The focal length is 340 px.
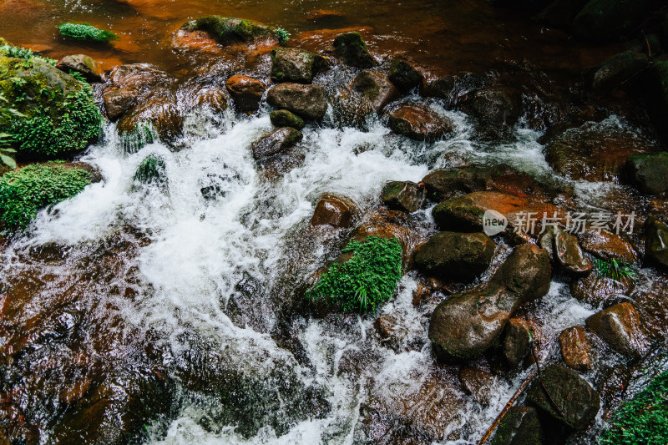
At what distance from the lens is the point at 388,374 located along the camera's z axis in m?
4.99

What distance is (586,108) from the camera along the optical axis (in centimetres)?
865

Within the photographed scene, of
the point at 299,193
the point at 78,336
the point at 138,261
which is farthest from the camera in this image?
the point at 299,193

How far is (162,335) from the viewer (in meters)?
5.41

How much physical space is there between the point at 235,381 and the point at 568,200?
680cm

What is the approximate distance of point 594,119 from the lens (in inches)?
331

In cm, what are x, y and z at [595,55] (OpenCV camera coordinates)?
(806, -514, 1062)

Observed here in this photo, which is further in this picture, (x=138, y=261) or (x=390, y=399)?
(x=138, y=261)

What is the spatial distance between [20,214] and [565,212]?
10.4 meters

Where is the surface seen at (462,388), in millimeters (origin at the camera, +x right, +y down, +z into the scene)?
(1752, 2271, 4715)

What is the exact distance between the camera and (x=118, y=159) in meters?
8.52

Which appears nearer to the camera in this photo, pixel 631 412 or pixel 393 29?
pixel 631 412

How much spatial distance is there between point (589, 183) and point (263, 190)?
689cm

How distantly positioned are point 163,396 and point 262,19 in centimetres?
1369

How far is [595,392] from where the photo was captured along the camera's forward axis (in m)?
4.28

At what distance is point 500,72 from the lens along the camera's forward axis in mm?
10180

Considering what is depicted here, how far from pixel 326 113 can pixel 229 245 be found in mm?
4614

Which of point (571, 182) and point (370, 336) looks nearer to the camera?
point (370, 336)

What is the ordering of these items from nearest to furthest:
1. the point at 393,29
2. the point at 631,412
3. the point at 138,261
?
the point at 631,412, the point at 138,261, the point at 393,29

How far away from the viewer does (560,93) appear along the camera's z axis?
934 centimetres

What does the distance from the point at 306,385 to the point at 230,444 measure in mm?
1214

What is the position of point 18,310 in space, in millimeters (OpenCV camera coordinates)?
(-5043, 1416, 5520)

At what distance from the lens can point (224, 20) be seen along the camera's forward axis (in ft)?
39.1
